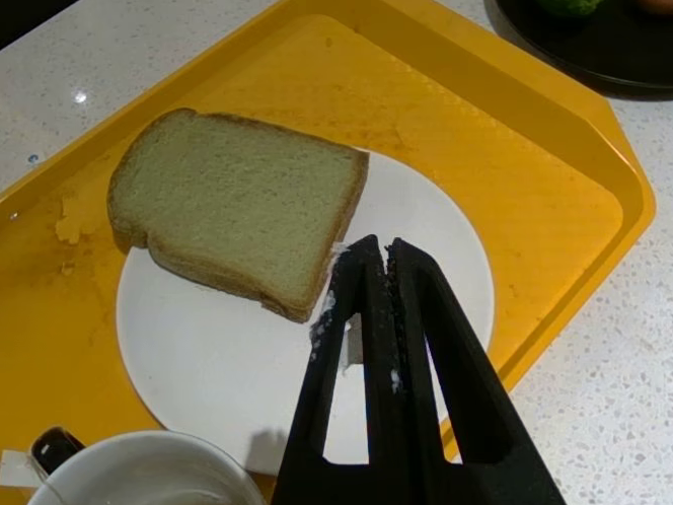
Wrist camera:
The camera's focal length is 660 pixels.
1. what depth is pixel (233, 242) at
14.4 inches
2. What's the camera depth reading for the white plate near (201, 372)? Not visible? Then just say "not visible".
13.4 inches
3. Point to the pale green bread. Not visible? Then just say "not visible".
(235, 206)
4. Quick one: depth of pixel (344, 29)?
19.7 inches
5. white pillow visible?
No
